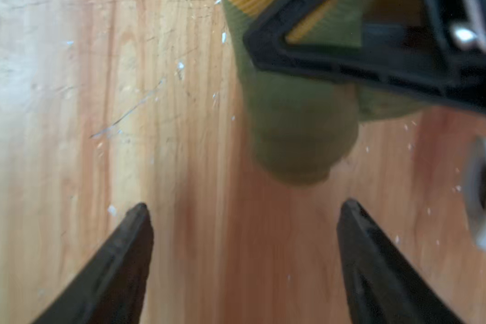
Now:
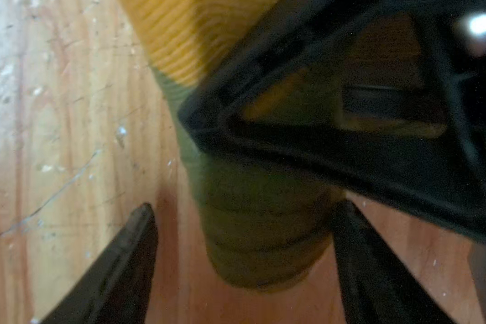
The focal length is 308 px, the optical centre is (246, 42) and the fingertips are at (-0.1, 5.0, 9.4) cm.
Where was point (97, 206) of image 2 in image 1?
[160, 123]
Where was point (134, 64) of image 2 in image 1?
[192, 15]
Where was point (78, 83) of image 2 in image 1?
[151, 26]
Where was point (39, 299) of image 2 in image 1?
[115, 190]
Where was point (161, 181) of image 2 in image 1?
[207, 108]
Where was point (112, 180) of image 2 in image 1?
[171, 104]
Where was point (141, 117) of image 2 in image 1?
[195, 57]
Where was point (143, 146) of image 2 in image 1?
[195, 79]
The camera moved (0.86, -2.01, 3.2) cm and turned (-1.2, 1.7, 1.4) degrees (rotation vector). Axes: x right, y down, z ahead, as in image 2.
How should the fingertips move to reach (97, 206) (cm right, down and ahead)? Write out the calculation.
In image 1: (160, 123)
Lens distortion: small
Without the rotation = (160, 123) rotated by (1.2, -1.7, -1.4) degrees = (152, 119)
Shift in y = 119 - 206 = -87 px
Pixels from centre = 119 - 42 = 77 px
Depth = (focal length * move down - pixels from centre * move ahead) / shift = (308 * (-2.01) - 77 * 3.2) / (-87) = (-619.08 - 246.4) / (-87) = -865.48 / (-87) = 9.9 cm
Right of the camera ≈ -4.8 cm
Down from the camera ≈ 5.0 cm
Offset = (right, down, depth) - fingertips = (-4.8, 5.0, 9.9) - (-0.1, 5.0, 9.4) = (-4.7, 0.0, 0.5) cm
Would closing now pinch that exact spot? maybe
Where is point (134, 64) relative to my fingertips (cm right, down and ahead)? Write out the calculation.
In image 1: (192, 15)
Lens distortion: small
Without the rotation = (192, 15) rotated by (1.2, -1.7, -1.4) degrees = (182, 10)
Shift in y = 10 - 64 = -54 px
Pixels from centre = 10 - 42 = -32 px
Depth = (focal length * move down - pixels from centre * move ahead) / shift = (308 * (-2.01) - (-32) * 3.2) / (-54) = (-619.08 - (-102.4)) / (-54) = -516.68 / (-54) = 9.6 cm
Right of the camera = (x - centre x) * depth / focal length = (134 - 246) * 9.6 / 308 = -3.5 cm
Down from the camera = (y - centre y) * depth / focal length = (64 - 42) * 9.6 / 308 = 0.7 cm
Offset = (right, down, depth) - fingertips = (-3.5, 0.7, 9.6) - (-0.1, 5.0, 9.4) = (-3.4, -4.3, 0.2) cm
Would closing now pinch that exact spot? no
